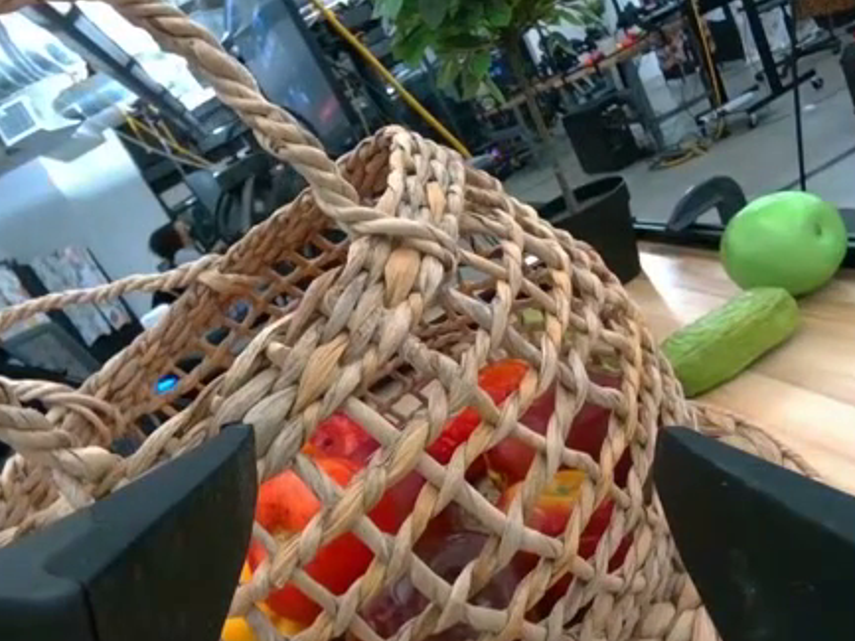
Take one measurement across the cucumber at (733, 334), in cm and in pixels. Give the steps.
Real size ≈ 4.2 cm
Endpoints: (718, 309), (749, 361)
Apparent size = √((749 − 718)² + (361 − 309)²) = 61 px
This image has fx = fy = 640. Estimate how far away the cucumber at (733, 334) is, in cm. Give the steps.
Depth = focal length × real size ÷ apparent size = 640 × 4.2 ÷ 61 = 44.1 cm
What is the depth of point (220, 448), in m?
0.092
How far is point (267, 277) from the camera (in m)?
0.410
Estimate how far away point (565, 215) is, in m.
0.673
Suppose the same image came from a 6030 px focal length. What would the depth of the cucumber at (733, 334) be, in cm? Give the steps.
Depth = focal length × real size ÷ apparent size = 6030 × 4.2 ÷ 61 = 415.2 cm
